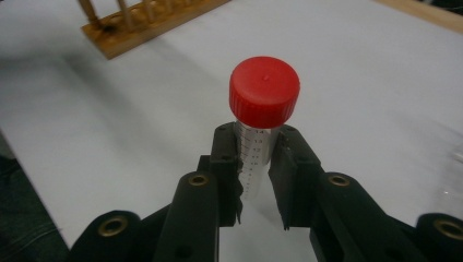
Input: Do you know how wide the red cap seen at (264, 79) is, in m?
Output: 0.019
